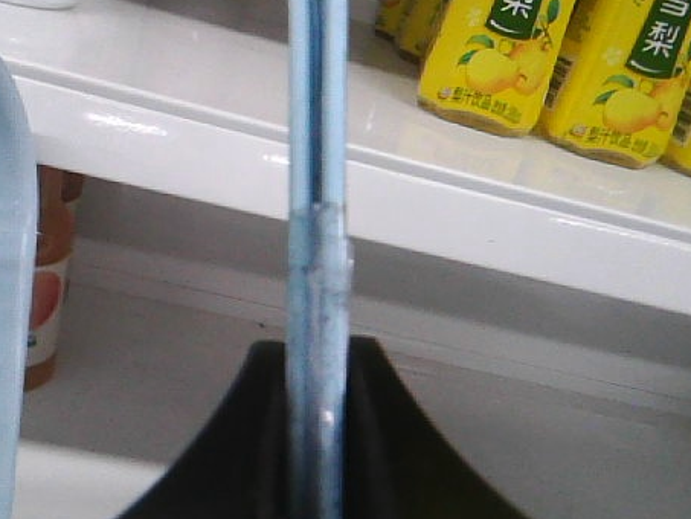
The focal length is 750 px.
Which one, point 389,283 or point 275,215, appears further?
point 389,283

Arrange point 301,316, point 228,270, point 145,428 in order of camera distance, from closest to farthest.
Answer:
point 301,316 → point 145,428 → point 228,270

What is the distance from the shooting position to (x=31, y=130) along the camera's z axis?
25.3 centimetres

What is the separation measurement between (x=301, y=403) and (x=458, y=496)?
0.025 metres

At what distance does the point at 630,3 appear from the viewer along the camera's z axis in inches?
13.42

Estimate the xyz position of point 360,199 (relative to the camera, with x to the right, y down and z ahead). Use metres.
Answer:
(0.006, -0.022, 0.279)

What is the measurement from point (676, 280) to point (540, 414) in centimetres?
40.5

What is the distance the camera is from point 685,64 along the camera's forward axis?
1.153ft

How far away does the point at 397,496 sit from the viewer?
7.9 cm

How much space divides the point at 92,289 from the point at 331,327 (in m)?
0.592

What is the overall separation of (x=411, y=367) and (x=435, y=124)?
383 mm

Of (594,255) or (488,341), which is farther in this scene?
(488,341)

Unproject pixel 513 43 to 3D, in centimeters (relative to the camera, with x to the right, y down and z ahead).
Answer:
(7.7, -9.9, 33.9)

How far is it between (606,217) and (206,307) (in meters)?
0.440

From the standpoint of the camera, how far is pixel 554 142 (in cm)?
36.7

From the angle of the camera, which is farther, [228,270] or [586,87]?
[228,270]

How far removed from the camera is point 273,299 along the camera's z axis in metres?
0.670

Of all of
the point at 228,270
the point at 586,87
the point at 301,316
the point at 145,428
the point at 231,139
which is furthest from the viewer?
the point at 228,270

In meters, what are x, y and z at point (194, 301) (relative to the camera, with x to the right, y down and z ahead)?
(-0.134, 0.037, 0.665)

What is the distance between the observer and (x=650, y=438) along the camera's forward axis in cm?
70.4

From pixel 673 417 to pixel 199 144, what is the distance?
0.633 m

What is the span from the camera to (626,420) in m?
0.716

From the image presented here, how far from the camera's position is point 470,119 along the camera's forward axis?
13.88 inches
